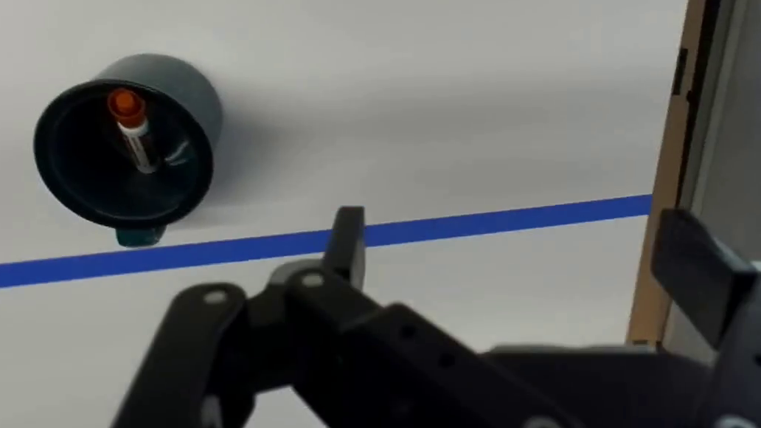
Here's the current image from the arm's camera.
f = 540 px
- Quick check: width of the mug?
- 12.9 centimeters
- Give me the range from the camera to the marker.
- 34.5 centimeters
